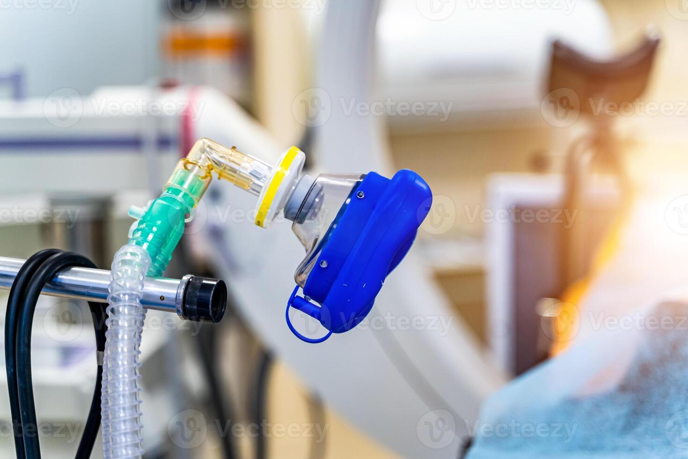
How big is the green plastic connector along its longest side?
=> 2.9 inches.
Grasp planning: width of the green plastic connector?
=> 1.0 inches.
How long is the yellow filter ring in reality?
=> 2.2 inches.
